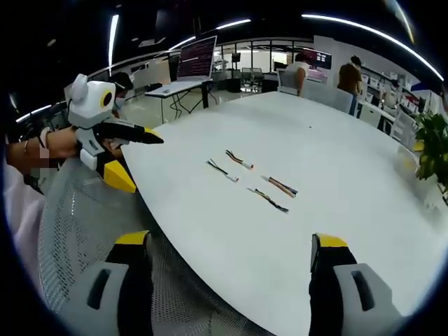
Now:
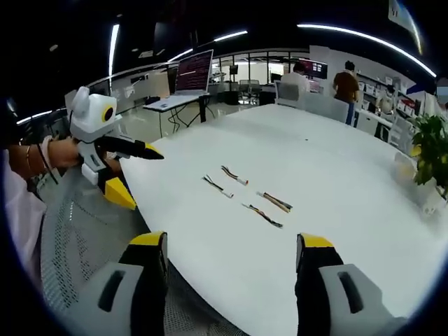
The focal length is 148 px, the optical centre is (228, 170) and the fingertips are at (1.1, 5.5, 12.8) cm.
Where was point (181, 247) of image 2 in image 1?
[183, 231]
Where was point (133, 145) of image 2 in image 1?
[132, 131]
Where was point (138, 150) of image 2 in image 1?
[137, 135]
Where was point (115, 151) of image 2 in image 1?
[115, 137]
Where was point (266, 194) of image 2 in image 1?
[271, 178]
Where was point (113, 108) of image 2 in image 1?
[111, 93]
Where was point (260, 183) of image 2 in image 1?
[265, 167]
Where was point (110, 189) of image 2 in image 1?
[110, 172]
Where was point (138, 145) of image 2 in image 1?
[137, 130]
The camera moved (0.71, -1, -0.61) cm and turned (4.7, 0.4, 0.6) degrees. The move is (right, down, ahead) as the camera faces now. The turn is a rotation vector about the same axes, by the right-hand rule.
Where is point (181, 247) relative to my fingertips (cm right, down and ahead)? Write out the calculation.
Same point in image 1: (183, 231)
Lens distortion: too large to triangulate
Depth by eye ≈ 21.6 cm
Right of the camera ≈ -7.9 cm
Down from the camera ≈ 13.0 cm
From the fingertips = (right, down, depth) - fingertips = (-7.9, 13.0, 21.6) - (1.1, 5.5, 12.8) = (-9.0, 7.5, 8.8) cm
Between the fingers? no
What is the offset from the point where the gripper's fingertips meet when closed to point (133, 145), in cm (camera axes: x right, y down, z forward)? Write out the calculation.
Same point in image 1: (132, 131)
Lens distortion: too large to triangulate
Depth by eye ≈ 22.3 cm
Right of the camera ≈ -17.0 cm
Down from the camera ≈ -4.4 cm
From the fingertips = (right, down, depth) - fingertips = (-17.0, -4.4, 22.3) - (1.1, 5.5, 12.8) = (-18.1, -9.9, 9.5) cm
Between the fingers? no
